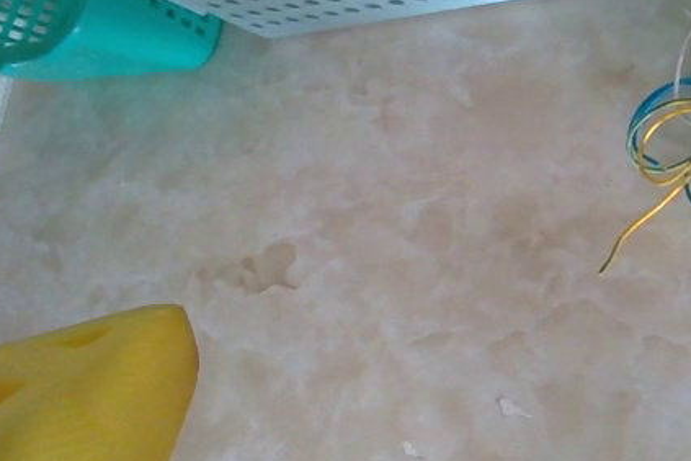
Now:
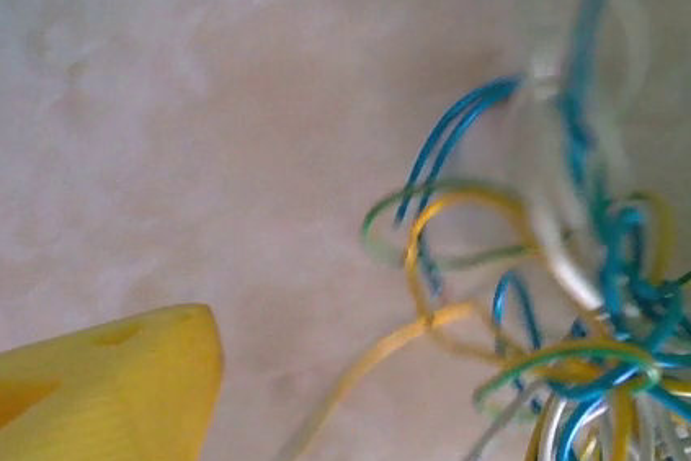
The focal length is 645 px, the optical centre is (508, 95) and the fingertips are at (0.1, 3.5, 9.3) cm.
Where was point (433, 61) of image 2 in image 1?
[602, 73]
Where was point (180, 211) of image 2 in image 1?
[454, 165]
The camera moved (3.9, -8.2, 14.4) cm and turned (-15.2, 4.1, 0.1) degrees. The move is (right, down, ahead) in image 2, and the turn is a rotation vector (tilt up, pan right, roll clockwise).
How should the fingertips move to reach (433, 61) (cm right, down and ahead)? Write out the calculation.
Same point in image 1: (602, 73)
Lens distortion: small
With the camera's turn undone = (602, 73) rotated by (15.2, -4.1, -0.1) degrees = (558, -103)
Shift in y = -103 - 61 = -164 px
Pixels from centre = -103 - 95 = -198 px
Depth = (focal length * move down - pixels from centre * move ahead) / shift = (645 * (-8.2) - (-198) * 14.4) / (-164) = (-5289 - (-2851.2)) / (-164) = -2437.8 / (-164) = 14.9 cm
Right of the camera = (x - centre x) * depth / focal length = (433 - 508) * 14.9 / 645 = -1.7 cm
Down from the camera = (y - centre y) * depth / focal length = (61 - 95) * 14.9 / 645 = -0.8 cm
From the fingertips = (right, down, depth) - fingertips = (-1.7, -0.8, 14.9) - (0.1, 3.5, 9.3) = (-1.8, -4.3, 5.6) cm
If I closed now, would that point be between the fingertips? no
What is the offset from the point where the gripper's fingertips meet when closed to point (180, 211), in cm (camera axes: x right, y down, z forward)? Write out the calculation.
Same point in image 1: (454, 165)
Lens distortion: small
With the camera's turn undone = (454, 165) rotated by (15.2, -4.1, -0.1) degrees = (406, -7)
Shift in x = 406 - 180 = 226 px
Pixels from centre = 406 - 508 = -102 px
Depth = (focal length * move right - pixels from centre * move ahead) / shift = (645 * 3.9 - (-102) * 14.4) / 226 = (2515.5 - (-1468.8)) / 226 = 3984.3 / 226 = 17.6 cm
Right of the camera = (x - centre x) * depth / focal length = (180 - 508) * 17.6 / 645 = -9.0 cm
Down from the camera = (y - centre y) * depth / focal length = (211 - 95) * 17.6 / 645 = 3.2 cm
From the fingertips = (right, down, depth) - fingertips = (-9.0, 3.2, 17.6) - (0.1, 3.5, 9.3) = (-9.1, -0.3, 8.3) cm
If I closed now, would that point be between the fingertips? no
